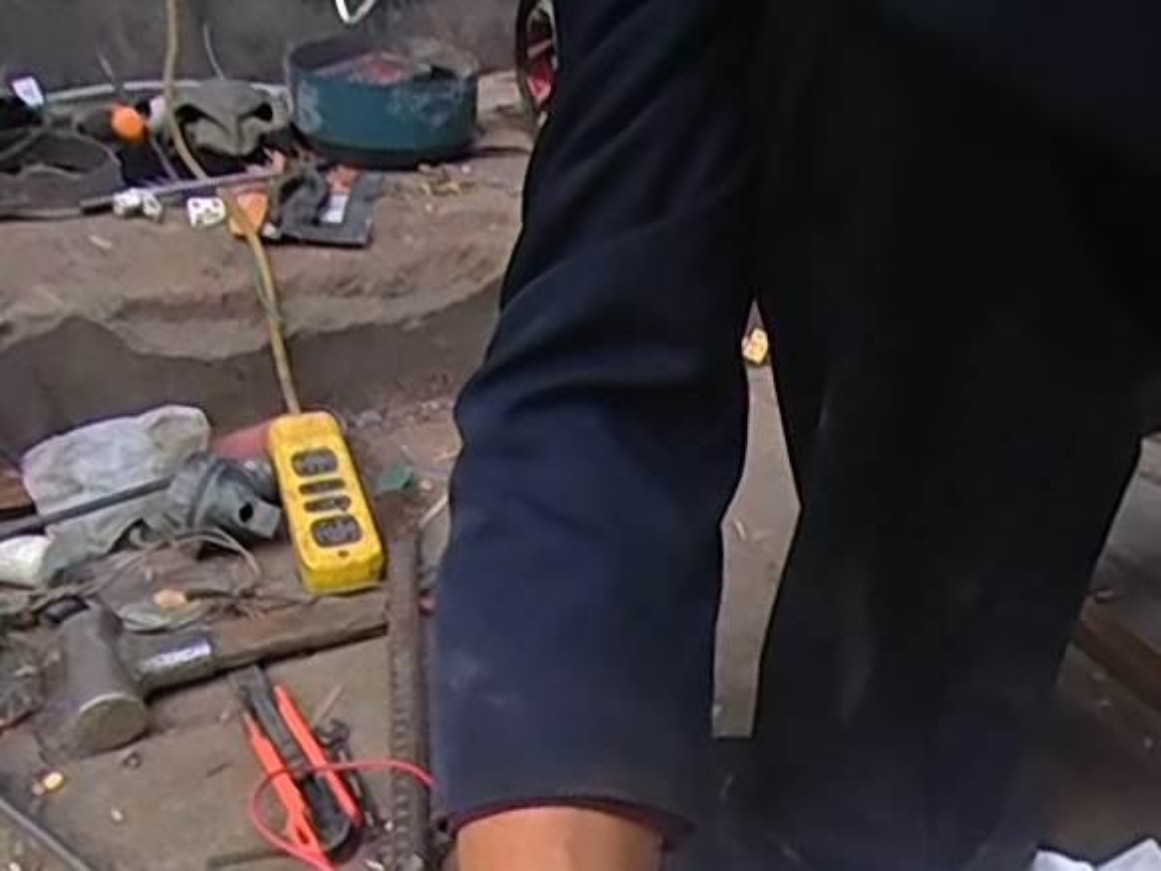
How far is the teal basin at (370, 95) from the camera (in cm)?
117.1
